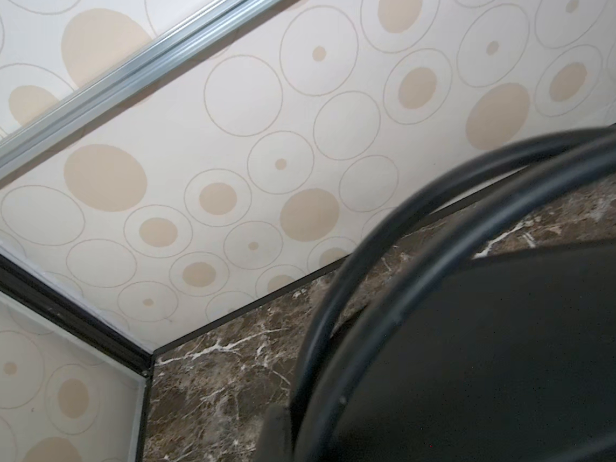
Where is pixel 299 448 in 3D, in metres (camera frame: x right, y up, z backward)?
(-0.002, -0.040, -0.073)

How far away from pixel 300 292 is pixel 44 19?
500mm

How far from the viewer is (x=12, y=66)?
392 millimetres

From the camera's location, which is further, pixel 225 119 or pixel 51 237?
pixel 51 237

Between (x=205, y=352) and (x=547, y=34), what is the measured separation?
0.717 meters

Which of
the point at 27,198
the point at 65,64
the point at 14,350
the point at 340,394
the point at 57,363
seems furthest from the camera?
the point at 57,363

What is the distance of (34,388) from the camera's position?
53.3 centimetres

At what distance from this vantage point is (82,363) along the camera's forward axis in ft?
2.058

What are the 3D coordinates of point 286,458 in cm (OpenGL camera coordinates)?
(-0.5, -4.4, -7.6)

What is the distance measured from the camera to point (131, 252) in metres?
0.589

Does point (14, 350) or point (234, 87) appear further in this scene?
point (14, 350)

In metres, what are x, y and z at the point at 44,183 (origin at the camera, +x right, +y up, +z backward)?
(-0.362, 0.061, -0.484)

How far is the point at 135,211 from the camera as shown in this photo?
543mm

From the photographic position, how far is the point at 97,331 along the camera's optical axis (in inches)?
25.49

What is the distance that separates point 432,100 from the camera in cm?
53.6

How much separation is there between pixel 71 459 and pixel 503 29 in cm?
85.0

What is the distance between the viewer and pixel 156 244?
1.934ft

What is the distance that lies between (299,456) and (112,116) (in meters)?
0.485

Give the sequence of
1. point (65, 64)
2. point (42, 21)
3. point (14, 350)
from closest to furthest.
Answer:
point (42, 21)
point (65, 64)
point (14, 350)

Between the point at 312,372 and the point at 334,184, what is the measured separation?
51.7 cm

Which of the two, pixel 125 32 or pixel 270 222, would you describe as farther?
pixel 270 222

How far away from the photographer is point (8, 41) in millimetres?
376

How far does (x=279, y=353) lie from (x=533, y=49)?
57.2 cm
